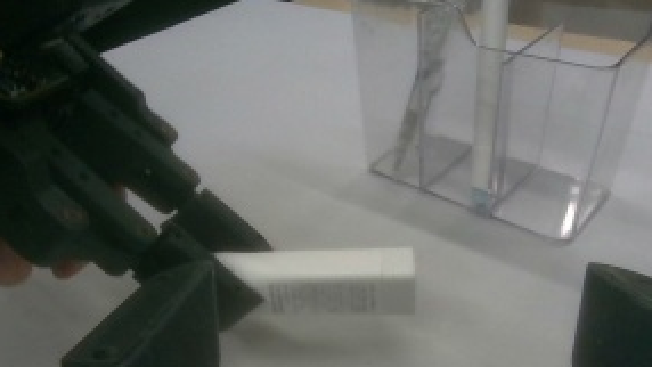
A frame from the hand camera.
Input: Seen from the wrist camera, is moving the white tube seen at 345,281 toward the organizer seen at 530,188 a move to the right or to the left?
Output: Right.
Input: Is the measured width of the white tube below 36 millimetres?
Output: Yes.
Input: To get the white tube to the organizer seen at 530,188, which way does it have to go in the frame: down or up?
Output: Up.
